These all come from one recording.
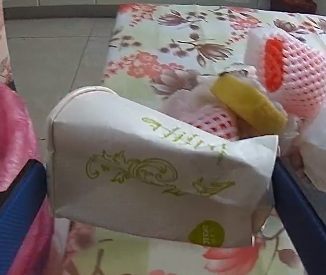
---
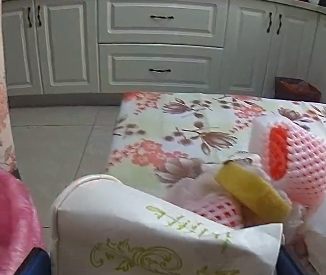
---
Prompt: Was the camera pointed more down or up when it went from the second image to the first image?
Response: down

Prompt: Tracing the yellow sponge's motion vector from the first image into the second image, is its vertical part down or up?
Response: down

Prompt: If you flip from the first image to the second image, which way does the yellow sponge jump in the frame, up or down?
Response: down

